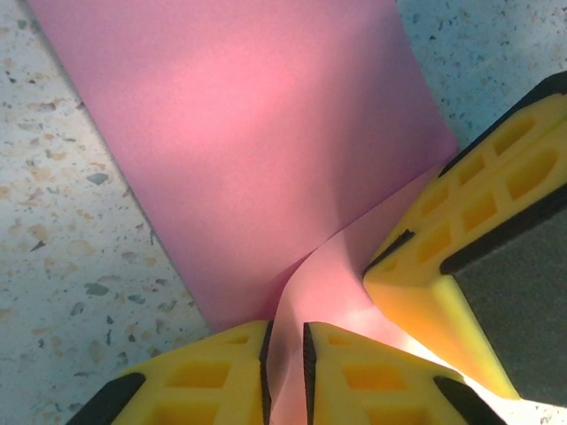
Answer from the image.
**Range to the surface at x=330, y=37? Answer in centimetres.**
Maybe 10.0 centimetres.

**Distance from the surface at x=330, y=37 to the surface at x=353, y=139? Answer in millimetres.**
They're about 30 millimetres apart.

